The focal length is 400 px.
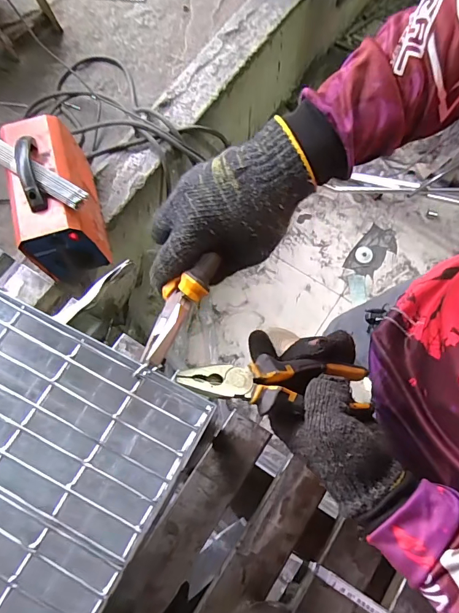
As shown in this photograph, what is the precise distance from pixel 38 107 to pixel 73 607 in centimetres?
142.8

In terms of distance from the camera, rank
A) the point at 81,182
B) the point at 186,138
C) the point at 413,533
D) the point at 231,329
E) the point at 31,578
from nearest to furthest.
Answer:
1. the point at 31,578
2. the point at 413,533
3. the point at 81,182
4. the point at 186,138
5. the point at 231,329

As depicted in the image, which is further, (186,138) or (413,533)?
(186,138)

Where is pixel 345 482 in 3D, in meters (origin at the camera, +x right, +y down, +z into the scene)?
(0.091, 0.138, 0.295)

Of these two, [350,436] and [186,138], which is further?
[186,138]

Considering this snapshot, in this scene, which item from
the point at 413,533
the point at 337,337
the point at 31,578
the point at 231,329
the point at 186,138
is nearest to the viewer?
the point at 31,578

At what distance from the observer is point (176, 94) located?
1.197 meters

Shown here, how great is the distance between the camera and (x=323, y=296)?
137.3 cm

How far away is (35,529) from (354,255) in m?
1.348

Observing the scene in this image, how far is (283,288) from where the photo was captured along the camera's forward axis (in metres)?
1.369

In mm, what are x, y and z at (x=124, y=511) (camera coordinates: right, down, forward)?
(-71, 138, 262)

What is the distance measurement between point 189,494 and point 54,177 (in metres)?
0.715

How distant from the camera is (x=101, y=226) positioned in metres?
1.000

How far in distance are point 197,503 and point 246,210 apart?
0.286 m

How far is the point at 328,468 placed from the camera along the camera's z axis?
29.7cm

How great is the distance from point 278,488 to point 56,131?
35.55 inches

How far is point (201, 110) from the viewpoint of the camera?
1171mm

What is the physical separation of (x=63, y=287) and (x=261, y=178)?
855 millimetres

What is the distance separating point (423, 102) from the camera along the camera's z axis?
293 millimetres

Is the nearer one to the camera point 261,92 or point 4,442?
point 4,442

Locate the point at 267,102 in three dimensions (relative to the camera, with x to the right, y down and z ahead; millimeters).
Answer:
(144, -748, 1514)

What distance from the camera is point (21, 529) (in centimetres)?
25.6

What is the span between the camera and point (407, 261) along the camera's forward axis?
1398 mm
